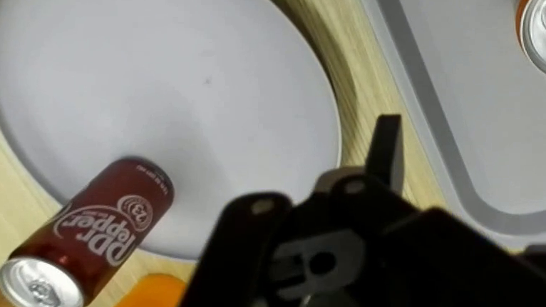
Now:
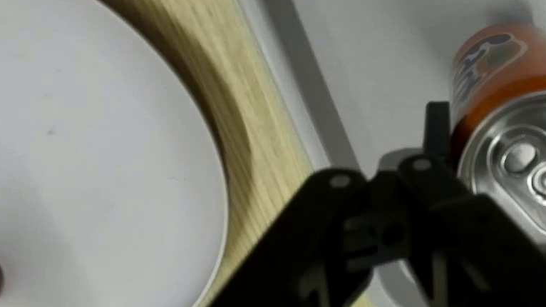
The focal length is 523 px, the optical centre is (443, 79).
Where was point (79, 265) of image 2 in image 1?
[228, 182]
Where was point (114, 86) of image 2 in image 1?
[254, 45]
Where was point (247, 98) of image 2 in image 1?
[354, 53]
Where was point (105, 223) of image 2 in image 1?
[247, 150]
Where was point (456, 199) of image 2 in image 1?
on the gripper
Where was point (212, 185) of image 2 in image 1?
[328, 121]
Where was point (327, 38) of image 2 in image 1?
[417, 6]
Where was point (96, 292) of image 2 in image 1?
hidden
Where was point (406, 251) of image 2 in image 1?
on the gripper
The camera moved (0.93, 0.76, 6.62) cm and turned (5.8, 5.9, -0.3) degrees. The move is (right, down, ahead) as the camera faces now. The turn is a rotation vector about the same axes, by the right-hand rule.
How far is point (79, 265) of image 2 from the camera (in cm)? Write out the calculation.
Same point in image 1: (228, 182)
Lens distortion: small
Corrected for the turn = (228, 182) rotated by (-5.8, -5.9, 0.3) degrees = (154, 244)
Parallax in x = 154 - 79 = 75 px
Pixels from centre = 154 - 443 = -289 px
Depth = (focal length * move right - pixels from centre * move ahead) / parallax = (523 * 0.93 - (-289) * 6.62) / 75 = (486.39 - (-1913.18)) / 75 = 2399.57 / 75 = 32.0 cm
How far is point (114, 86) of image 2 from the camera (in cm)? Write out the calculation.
Same point in image 1: (254, 45)
Lens distortion: small
Corrected for the turn = (254, 45) rotated by (-5.8, -5.9, 0.3) degrees = (191, 97)
Parallax in x = 191 - 114 = 77 px
Pixels from centre = 191 - 443 = -252 px
Depth = (focal length * move right - pixels from centre * move ahead) / parallax = (523 * 0.93 - (-252) * 6.62) / 77 = (486.39 - (-1668.24)) / 77 = 2154.63 / 77 = 28.0 cm
